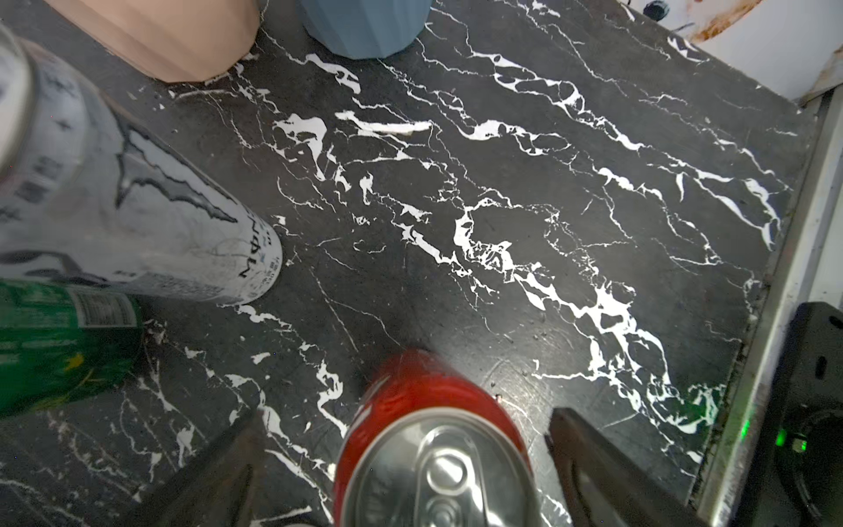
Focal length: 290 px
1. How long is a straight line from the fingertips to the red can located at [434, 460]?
1.7cm
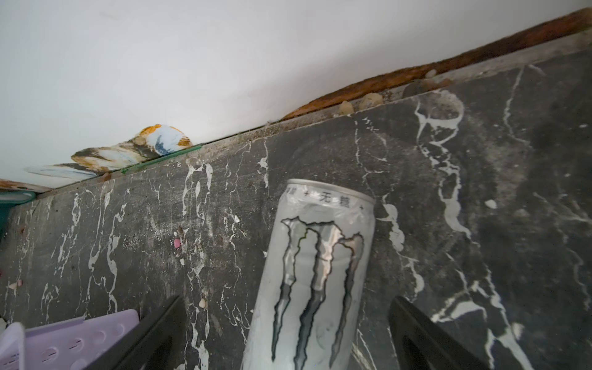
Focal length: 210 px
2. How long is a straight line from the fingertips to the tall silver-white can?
0.9cm
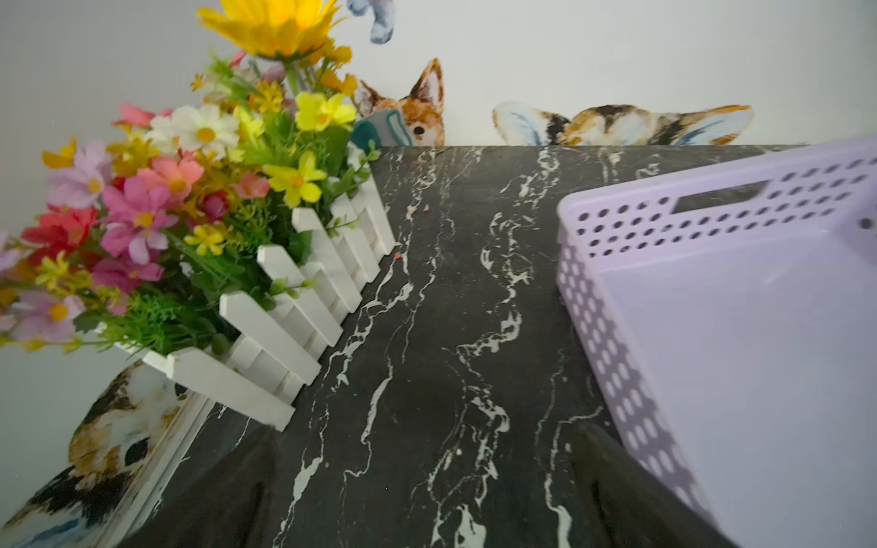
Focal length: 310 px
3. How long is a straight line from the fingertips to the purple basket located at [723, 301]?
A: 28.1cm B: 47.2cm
A
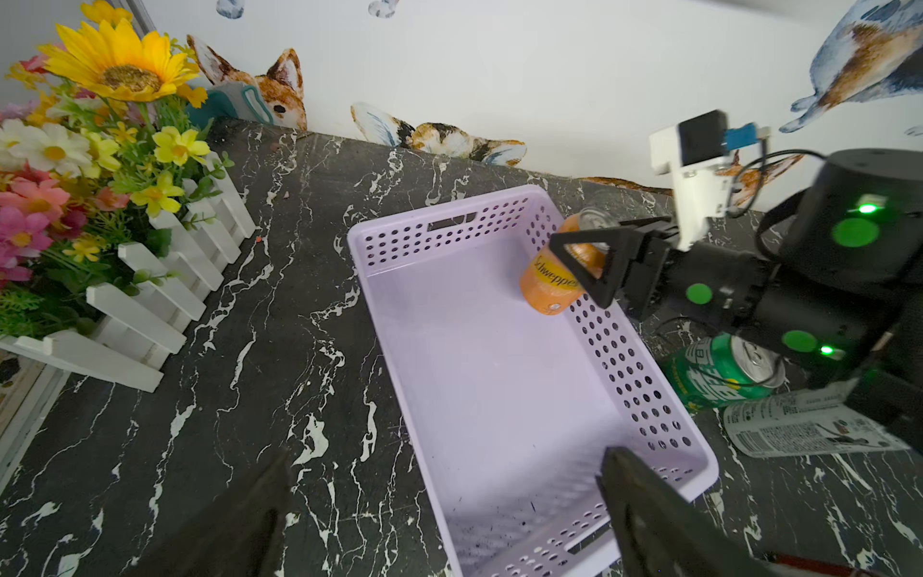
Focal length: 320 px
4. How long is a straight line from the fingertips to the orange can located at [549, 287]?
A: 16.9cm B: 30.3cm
B
